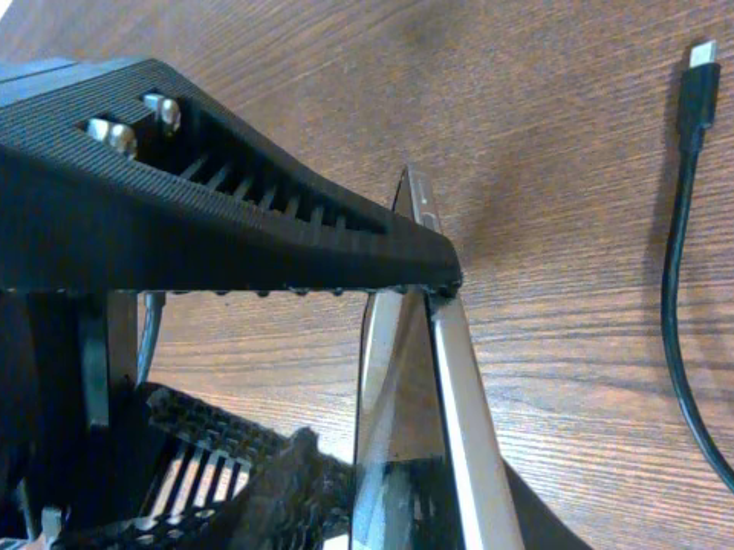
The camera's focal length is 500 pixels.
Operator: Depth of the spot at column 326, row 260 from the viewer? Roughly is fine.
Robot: Approx. 0.08 metres.
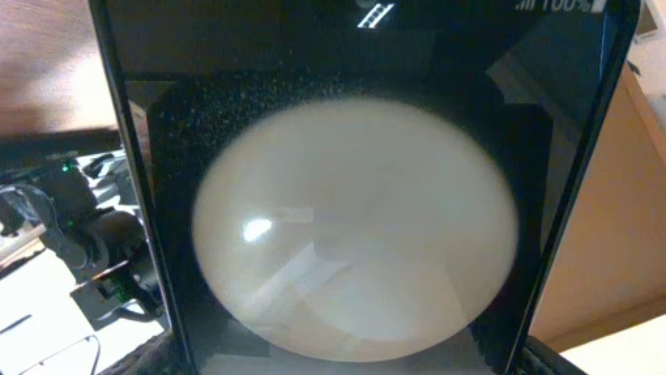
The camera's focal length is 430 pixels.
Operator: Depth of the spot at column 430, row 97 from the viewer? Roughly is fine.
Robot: Approx. 0.06 metres.
